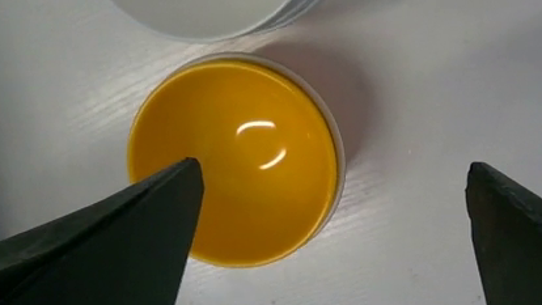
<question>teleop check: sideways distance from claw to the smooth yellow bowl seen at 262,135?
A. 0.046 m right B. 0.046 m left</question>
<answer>B</answer>
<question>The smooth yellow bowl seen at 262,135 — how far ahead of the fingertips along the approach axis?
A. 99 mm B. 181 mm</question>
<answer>A</answer>
